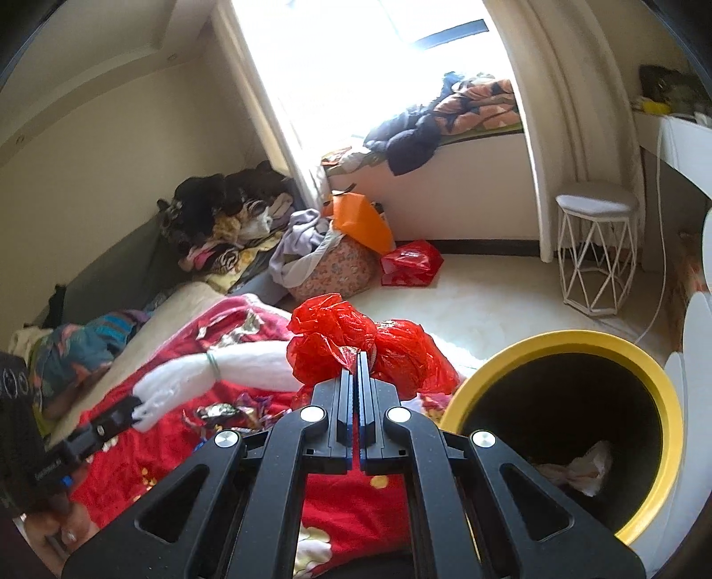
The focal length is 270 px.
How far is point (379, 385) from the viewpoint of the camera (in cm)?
9.9

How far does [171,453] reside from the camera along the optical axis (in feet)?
1.026

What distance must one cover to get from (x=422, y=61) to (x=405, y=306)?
1487 mm

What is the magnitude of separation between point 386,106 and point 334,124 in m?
0.520

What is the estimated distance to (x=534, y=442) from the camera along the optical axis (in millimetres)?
296

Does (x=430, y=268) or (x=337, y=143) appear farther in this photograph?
(x=337, y=143)

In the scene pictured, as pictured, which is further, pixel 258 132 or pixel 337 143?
pixel 337 143

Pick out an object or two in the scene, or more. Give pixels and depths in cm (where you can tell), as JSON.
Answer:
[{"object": "white wire stool", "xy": [596, 250]}, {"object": "orange bag", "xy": [361, 223], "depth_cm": 151.0}, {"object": "crumpled red plastic bag", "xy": [352, 343], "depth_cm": 13.6}, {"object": "bin", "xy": [556, 340], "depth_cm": 25.3}]

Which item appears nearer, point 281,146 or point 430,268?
point 430,268

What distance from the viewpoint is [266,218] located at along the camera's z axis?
1729 mm

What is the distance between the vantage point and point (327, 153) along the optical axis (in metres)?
1.855

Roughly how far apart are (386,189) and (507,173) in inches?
29.57

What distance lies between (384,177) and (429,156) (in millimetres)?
366

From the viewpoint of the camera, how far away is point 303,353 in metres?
0.129

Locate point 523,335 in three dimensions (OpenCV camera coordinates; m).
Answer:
(0.641, 0.164, 0.886)

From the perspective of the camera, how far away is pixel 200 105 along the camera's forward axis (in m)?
1.959

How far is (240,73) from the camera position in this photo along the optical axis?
141.5 cm

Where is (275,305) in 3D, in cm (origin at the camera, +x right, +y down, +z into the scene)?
(-55.4, 9.5, 187.1)
